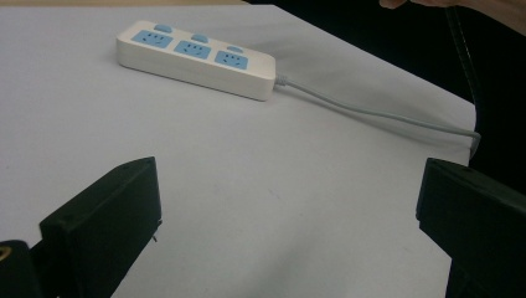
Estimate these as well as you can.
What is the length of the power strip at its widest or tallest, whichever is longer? 16.3 cm
